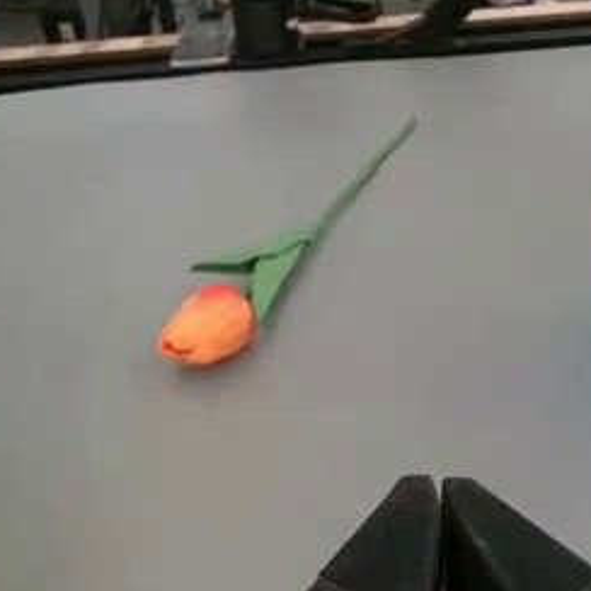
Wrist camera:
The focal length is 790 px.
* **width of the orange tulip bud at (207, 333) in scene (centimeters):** 4.4
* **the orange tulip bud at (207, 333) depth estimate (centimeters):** 34.1
